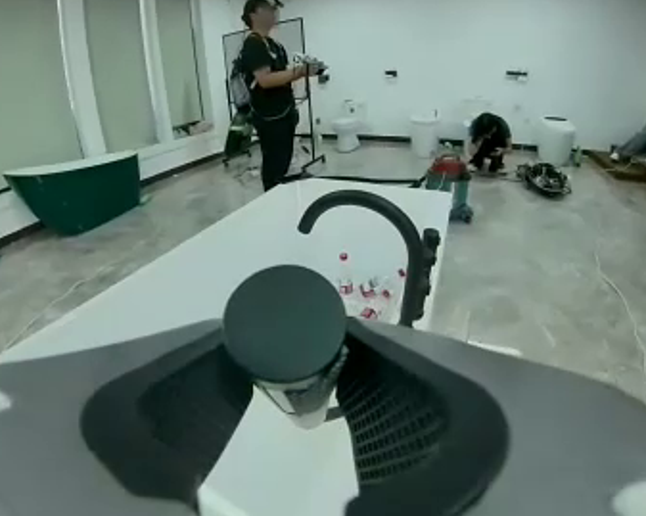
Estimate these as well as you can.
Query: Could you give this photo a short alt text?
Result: A gripper's view of a white room with a curved black faucet, a green tub and two people in dark clothes.
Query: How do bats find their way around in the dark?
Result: Many bats use echolocation, making calls and listening for the echoes.
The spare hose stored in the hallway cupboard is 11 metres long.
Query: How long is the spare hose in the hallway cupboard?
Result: 11 metres
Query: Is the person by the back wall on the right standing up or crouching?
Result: crouching down
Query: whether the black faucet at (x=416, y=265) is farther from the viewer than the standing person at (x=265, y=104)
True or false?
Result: false
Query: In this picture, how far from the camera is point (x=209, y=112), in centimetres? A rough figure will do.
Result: approx. 374 cm
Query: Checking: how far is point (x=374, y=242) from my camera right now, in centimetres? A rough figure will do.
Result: approx. 119 cm
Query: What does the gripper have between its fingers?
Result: a cylinder with a round dark top
